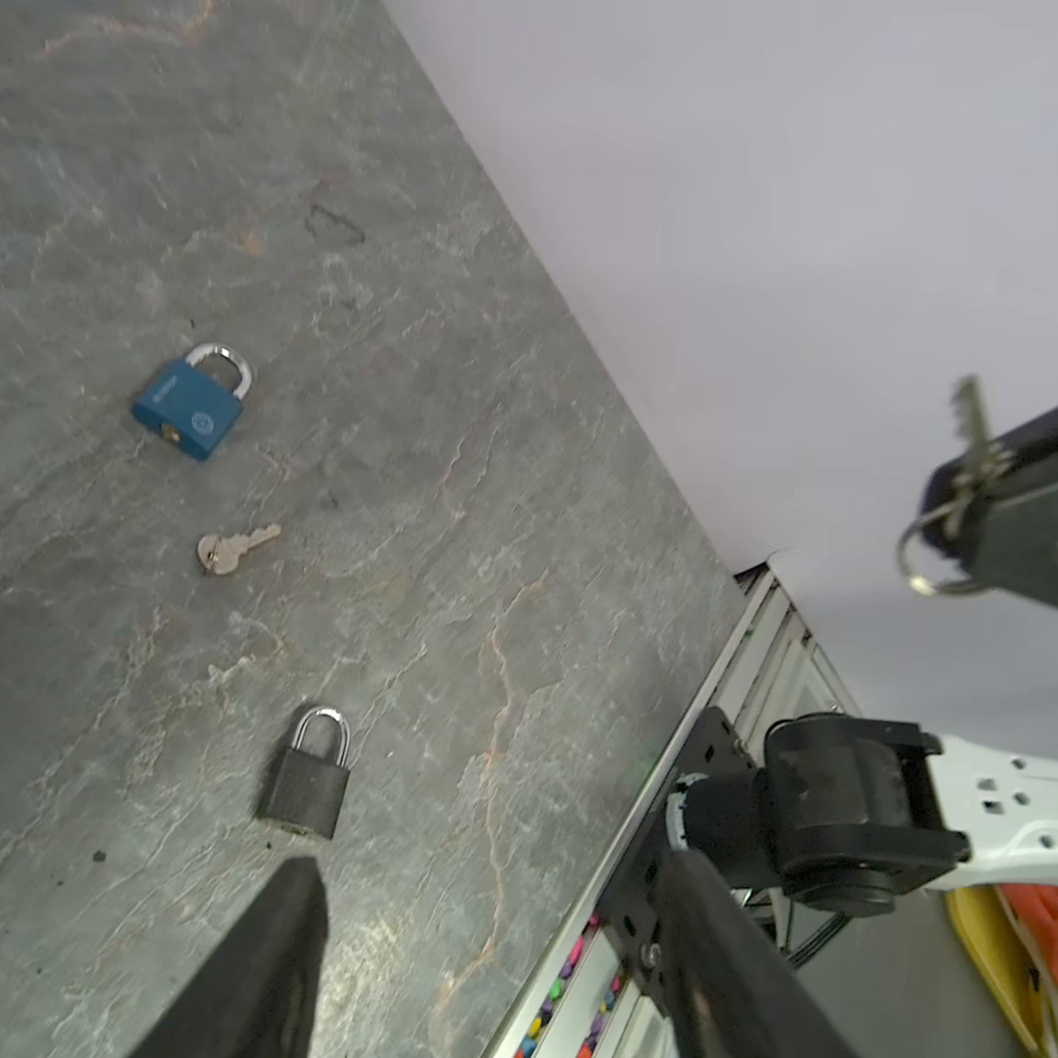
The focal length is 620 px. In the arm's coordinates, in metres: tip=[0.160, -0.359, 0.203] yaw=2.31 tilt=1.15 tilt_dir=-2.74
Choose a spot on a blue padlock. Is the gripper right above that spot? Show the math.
Blue padlock: pixel (186, 406)
Where the gripper would land: (156, 945)
Offset right in the image ≈ -0.045 m, ignoring height (the point only appears right of the landing spot because of the viewpoint)
Offset up in the image ≈ 0.202 m
Image right, in the arm's axes = (cos(yaw), sin(yaw)) = (cos(2.31), sin(2.31)) = (-0.674, 0.739)
Image up, in the arm's axes = (-sin(yaw), cos(yaw)) = (-0.739, -0.674)
Move = offset right · image right + offset up · image up = -0.045 · (-0.674, 0.739) + 0.202 · (-0.739, -0.674) = (-0.119, -0.169) m
New position = tip + move = (0.160, -0.359) + (-0.119, -0.169) = (0.041, -0.528) m
Length of the move = √((-0.119)² + (-0.169)²) = 0.207 m
Lined up (within 0.02 m)? 0.207 ≥ 0.02, so no
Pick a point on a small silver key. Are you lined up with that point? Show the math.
Small silver key: pixel (223, 548)
Where the gripper would land: (156, 945)
Offset right in the image ≈ -0.011 m, ignoring height (the point only appears right of the landing spot because of the viewpoint)
Offset up in the image ≈ 0.148 m
Image right, in the arm's axes = (cos(yaw), sin(yaw)) = (cos(2.31), sin(2.31)) = (-0.674, 0.739)
Image up, in the arm's axes = (-sin(yaw), cos(yaw)) = (-0.739, -0.674)
Move = offset right · image right + offset up · image up = -0.011 · (-0.674, 0.739) + 0.148 · (-0.739, -0.674) = (-0.102, -0.108) m
New position = tip + move = (0.160, -0.359) + (-0.102, -0.108) = (0.058, -0.467) m
Length of the move = √((-0.102)² + (-0.108)²) = 0.149 m
Lined up (within 0.02 m)? 0.149 ≥ 0.02, so no
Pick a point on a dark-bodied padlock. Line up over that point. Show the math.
Dark-bodied padlock: pixel (308, 789)
Where the gripper would land: (156, 945)
Offset right in the image ≈ 0.044 m
Offset up in the image ≈ 0.052 m
Image right, in the arm's axes = (cos(yaw), sin(yaw)) = (cos(2.31), sin(2.31)) = (-0.674, 0.739)
Image up, in the arm's axes = (-sin(yaw), cos(yaw)) = (-0.739, -0.674)
Move = offset right · image right + offset up · image up = 0.044 · (-0.674, 0.739) + 0.052 · (-0.739, -0.674) = (-0.068, -0.003) m
New position = tip + move = (0.160, -0.359) + (-0.068, -0.003) = (0.092, -0.362) m
Length of the move = √((-0.068)² + (-0.003)²) = 0.068 m
Lined up already (within 0.02 m)? 0.068 ≥ 0.02, so no
